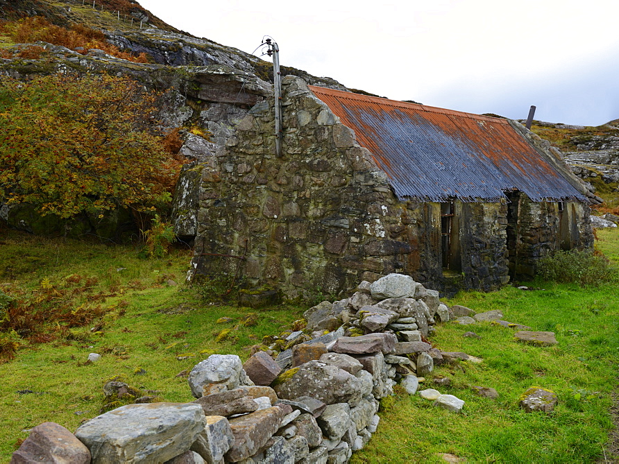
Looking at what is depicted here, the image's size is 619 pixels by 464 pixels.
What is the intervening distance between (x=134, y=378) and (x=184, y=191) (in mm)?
10585

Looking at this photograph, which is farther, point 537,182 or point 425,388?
point 537,182

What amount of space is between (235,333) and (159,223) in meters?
8.31

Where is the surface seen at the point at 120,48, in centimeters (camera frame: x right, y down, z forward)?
(-1188, -1151, 2763)

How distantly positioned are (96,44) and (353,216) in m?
24.5

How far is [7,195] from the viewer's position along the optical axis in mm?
14865

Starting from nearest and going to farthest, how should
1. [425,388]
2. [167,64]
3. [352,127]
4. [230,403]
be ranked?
1. [230,403]
2. [425,388]
3. [352,127]
4. [167,64]

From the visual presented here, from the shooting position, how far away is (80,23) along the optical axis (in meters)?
31.4

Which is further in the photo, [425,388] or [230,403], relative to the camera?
[425,388]

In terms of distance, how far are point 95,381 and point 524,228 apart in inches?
449

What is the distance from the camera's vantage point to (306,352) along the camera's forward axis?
5387mm

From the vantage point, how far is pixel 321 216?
9.63m

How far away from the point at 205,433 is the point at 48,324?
8.26m

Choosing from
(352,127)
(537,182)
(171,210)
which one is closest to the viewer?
(352,127)

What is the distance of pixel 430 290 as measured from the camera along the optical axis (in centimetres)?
863

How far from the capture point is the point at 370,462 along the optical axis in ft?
14.4

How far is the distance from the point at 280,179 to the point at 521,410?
686cm

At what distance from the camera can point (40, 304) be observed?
10651 mm

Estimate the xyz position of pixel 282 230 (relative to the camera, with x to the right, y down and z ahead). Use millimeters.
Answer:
(-643, -33, 10318)

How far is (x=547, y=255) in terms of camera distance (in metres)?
13.2

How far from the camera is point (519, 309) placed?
10.0 metres

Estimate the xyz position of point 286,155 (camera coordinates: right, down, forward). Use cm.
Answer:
(-52, -177, 1022)
